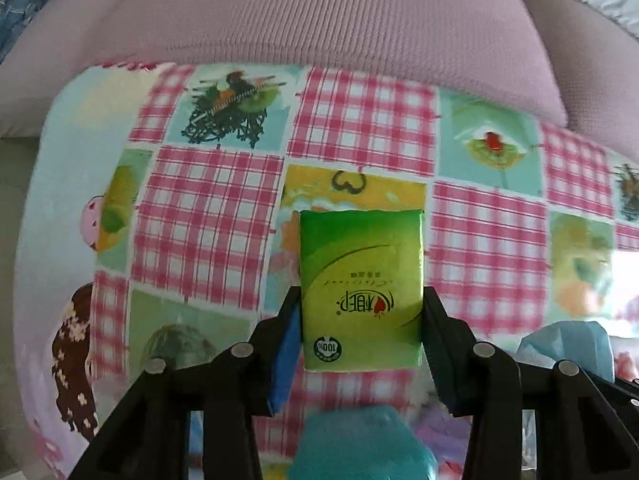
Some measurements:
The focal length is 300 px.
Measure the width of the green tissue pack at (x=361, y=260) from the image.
Roughly 4.3 centimeters
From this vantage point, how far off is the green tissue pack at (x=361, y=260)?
Roughly 10.2 centimeters
